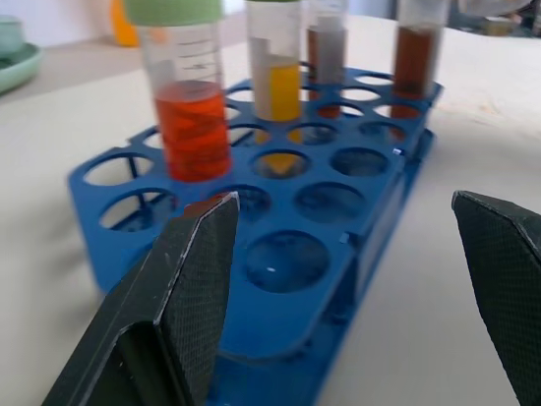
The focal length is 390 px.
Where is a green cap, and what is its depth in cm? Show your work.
Position in the image: (164, 2)
Edge pixels: (123, 3), (221, 3)
Apparent size = 221 - 123 = 98 px
Actual size: about 3.2 cm
Distance from the camera = focal length * actual size / apparent size = 390 * 3.2 / 98 = 12.7 cm
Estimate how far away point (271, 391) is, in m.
0.126
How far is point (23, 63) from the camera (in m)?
0.385
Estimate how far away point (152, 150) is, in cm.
18.6
